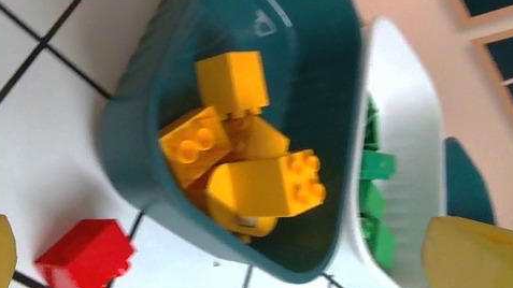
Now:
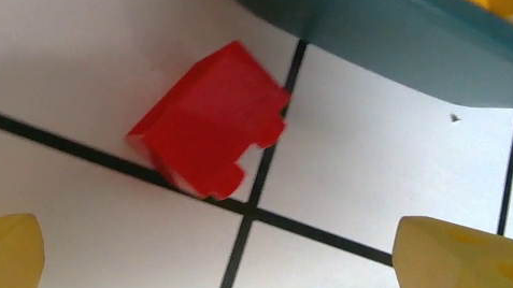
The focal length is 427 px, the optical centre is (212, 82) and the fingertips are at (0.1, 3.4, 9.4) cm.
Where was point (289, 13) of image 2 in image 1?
[136, 199]
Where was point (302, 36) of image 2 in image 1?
[142, 210]
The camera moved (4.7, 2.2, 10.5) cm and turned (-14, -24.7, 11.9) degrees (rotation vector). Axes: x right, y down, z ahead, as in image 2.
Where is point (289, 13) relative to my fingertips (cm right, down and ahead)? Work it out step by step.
Match in image 1: (136, 199)
Lens distortion: small
With the camera's turn undone = (136, 199) rotated by (14, 24.7, -11.9) degrees = (337, 86)
Parallax in y = 86 - 13 = 73 px
Pixels from centre = 86 - 82 = 4 px
Depth = (focal length × move down - pixels from centre × move ahead) / parallax = (427 × 2.2 - 4 × 10.5) / 73 = (939.4 - 42) / 73 = 897.4 / 73 = 12.3 cm
Right of the camera = (x - centre x) × depth / focal length = (289 - 212) × 12.3 / 427 = 2.2 cm
Down from the camera = (y - centre y) × depth / focal length = (13 - 82) × 12.3 / 427 = -2.0 cm
Offset = (right, down, depth) - fingertips = (2.2, -2.0, 12.3) - (0.1, 3.4, 9.4) = (2.1, -5.4, 2.9) cm
Between the fingers? no
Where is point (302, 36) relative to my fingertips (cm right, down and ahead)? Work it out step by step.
Match in image 1: (142, 210)
Lens distortion: small
With the camera's turn undone = (142, 210) rotated by (14, 24.7, -11.9) degrees = (345, 96)
Parallax in y = 96 - 36 = 60 px
Pixels from centre = 96 - 82 = 14 px
Depth = (focal length × move down - pixels from centre × move ahead) / parallax = (427 × 2.2 - 14 × 10.5) / 60 = (939.4 - 147) / 60 = 792.4 / 60 = 13.2 cm
Right of the camera = (x - centre x) × depth / focal length = (302 - 212) × 13.2 / 427 = 2.8 cm
Down from the camera = (y - centre y) × depth / focal length = (36 - 82) × 13.2 / 427 = -1.4 cm
Offset = (right, down, depth) - fingertips = (2.8, -1.4, 13.2) - (0.1, 3.4, 9.4) = (2.7, -4.8, 3.8) cm
Between the fingers? no
